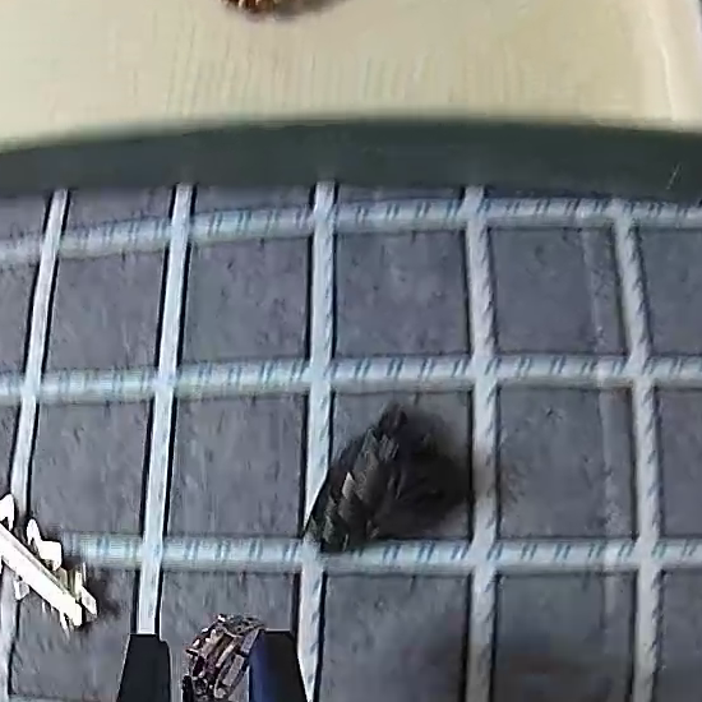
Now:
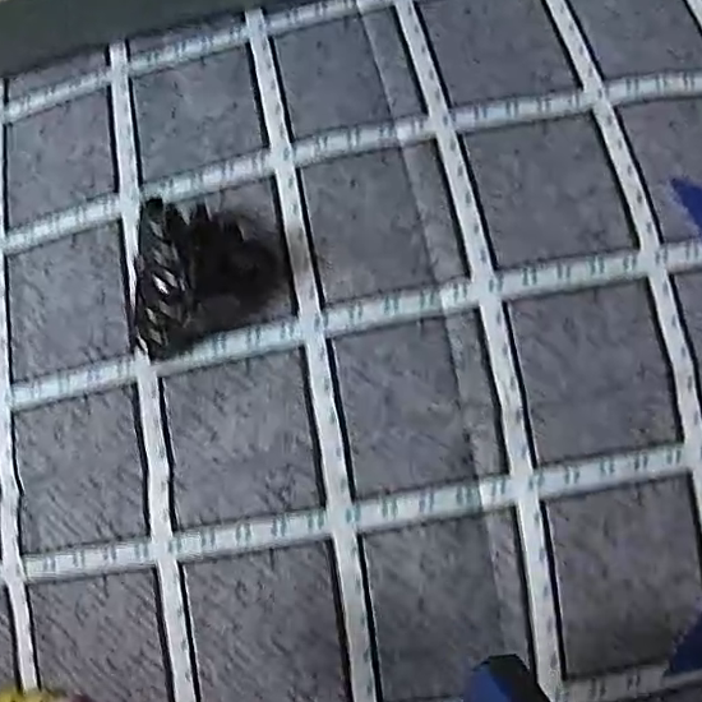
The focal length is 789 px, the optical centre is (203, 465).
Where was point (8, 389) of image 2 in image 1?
[160, 541]
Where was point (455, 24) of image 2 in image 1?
[668, 262]
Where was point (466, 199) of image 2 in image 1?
[648, 458]
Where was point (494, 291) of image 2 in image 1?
[655, 557]
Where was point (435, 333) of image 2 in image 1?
[595, 588]
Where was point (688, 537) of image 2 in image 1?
out of view
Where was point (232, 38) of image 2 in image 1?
[449, 217]
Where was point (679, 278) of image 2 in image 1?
out of view
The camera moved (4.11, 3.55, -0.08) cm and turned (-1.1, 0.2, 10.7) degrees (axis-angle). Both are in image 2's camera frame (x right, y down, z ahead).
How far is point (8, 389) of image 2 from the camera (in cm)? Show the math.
Match in image 1: (160, 541)
Lens distortion: small
Corrected for the turn = (160, 541) rotated by (1.1, -0.2, -10.7) degrees = (171, 533)
Shift in x = 171 − 8 = 163 px
Pixels from centre = 171 − 203 = -32 px
Depth = (focal length × move right − pixels from centre × move ahead) ÷ shift = (789 × 4.11 − (-32) × (-0.08)) ÷ 163 = (3242.79 − 2.56) ÷ 163 = 3240.23 ÷ 163 = 19.9 cm
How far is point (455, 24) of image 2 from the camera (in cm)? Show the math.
Match in image 1: (668, 262)
Lens distortion: too large to triangulate
Depth ≈ 16.8 cm
